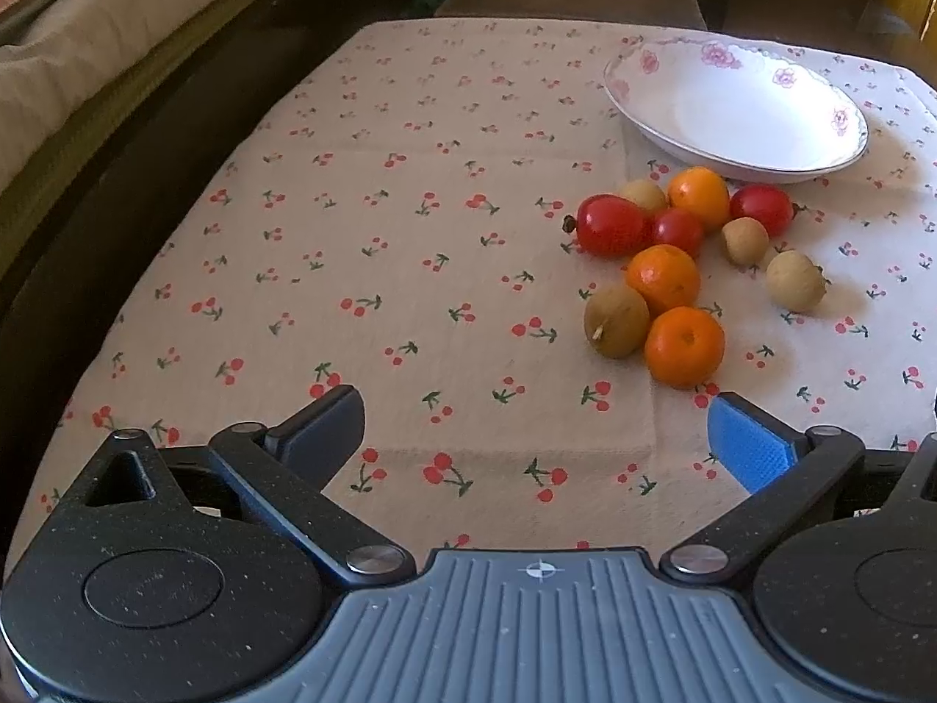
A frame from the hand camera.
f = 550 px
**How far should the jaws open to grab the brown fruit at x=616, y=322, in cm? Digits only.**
2.8

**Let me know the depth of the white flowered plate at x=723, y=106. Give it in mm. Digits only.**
377

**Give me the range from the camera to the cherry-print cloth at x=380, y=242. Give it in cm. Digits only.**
27.5

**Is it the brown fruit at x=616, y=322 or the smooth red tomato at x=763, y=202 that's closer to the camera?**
brown fruit

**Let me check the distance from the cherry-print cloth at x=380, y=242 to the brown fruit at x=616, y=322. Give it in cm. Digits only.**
13.0

